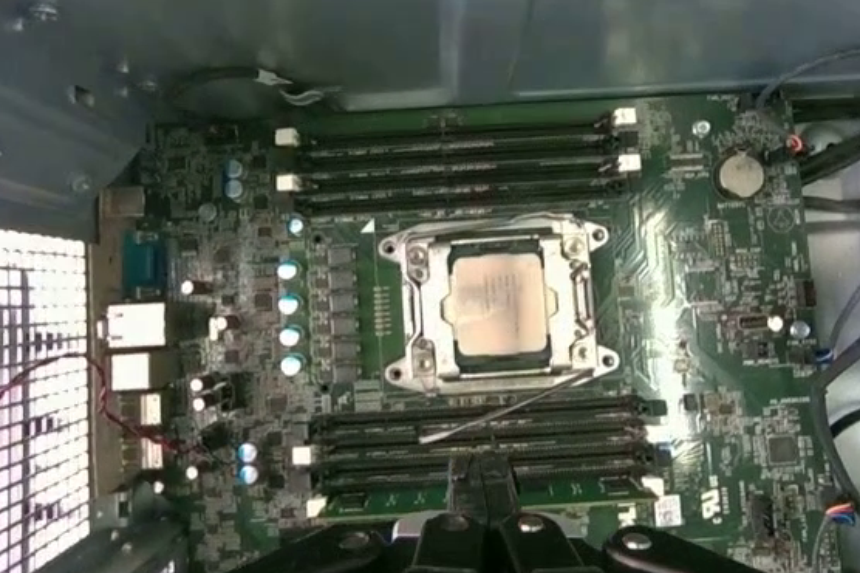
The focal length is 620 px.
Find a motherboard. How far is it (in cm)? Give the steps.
Location: (395, 276)
Opposite edges: (179, 359), (816, 339)
Size in pixels = √((816 − 179)² + (359 − 339)²) = 637 px
Actual size ≈ 28.4 cm
Depth = focal length × actual size ÷ size in pixels = 620 × 28.4 ÷ 637 = 27.6 cm
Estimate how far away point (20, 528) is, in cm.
19.2
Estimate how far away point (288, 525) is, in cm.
26.5
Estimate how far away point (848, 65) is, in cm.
26.4
